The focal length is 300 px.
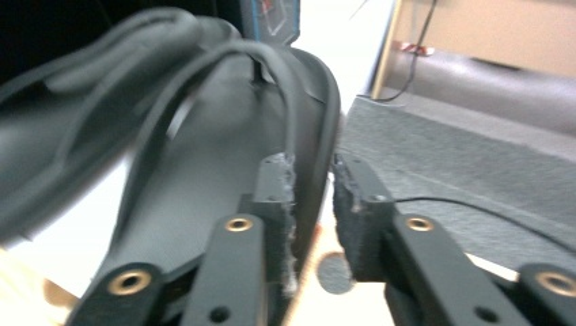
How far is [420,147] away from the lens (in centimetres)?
134.5

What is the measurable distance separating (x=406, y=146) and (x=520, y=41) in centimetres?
59.2

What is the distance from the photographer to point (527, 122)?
1.44 m

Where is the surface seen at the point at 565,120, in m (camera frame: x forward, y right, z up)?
(1.450, 1.375, 0.210)

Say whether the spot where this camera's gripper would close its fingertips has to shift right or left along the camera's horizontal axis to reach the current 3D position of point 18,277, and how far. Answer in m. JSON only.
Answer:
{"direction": "left", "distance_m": 0.312}

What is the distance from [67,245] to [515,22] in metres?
1.52

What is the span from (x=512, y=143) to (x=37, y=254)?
1.68m

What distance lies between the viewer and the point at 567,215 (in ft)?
3.61

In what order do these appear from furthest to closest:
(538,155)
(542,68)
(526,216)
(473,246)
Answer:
(538,155), (542,68), (526,216), (473,246)

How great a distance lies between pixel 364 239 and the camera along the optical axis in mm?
78

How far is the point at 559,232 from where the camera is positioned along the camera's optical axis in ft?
3.46

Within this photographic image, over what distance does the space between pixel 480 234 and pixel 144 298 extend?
126.3cm

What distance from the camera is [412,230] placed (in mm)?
68

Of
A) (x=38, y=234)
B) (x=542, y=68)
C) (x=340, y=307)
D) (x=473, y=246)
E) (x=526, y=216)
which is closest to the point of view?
(x=38, y=234)

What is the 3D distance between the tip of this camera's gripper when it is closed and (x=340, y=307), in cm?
24.4

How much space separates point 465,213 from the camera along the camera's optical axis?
1117 millimetres

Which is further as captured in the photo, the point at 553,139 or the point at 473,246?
the point at 553,139

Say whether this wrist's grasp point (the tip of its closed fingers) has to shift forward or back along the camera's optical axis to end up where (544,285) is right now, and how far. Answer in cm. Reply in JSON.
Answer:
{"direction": "back", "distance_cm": 5.8}

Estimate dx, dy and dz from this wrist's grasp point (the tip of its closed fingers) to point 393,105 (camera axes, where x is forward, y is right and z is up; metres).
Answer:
(1.437, 0.548, 0.309)

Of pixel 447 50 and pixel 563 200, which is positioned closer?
pixel 563 200

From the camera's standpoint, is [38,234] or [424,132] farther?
[424,132]

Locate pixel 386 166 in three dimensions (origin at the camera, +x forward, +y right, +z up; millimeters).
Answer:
(1278, 429, -16)

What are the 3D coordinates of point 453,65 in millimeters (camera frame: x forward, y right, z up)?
(1784, 1007, 589)

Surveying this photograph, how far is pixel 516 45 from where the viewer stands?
46.84 inches

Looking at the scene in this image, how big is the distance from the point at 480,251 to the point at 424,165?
1.324ft

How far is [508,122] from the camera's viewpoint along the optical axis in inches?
56.79

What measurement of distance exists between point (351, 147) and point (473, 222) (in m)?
0.56
